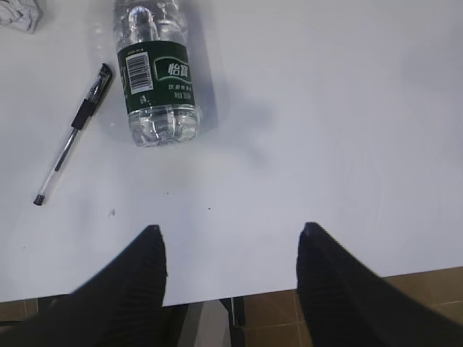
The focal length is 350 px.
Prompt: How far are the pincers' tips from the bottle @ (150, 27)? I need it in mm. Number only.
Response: 232

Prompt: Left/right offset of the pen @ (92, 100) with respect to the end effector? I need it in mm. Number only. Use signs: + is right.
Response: -128

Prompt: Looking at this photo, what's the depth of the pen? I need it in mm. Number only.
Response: 345

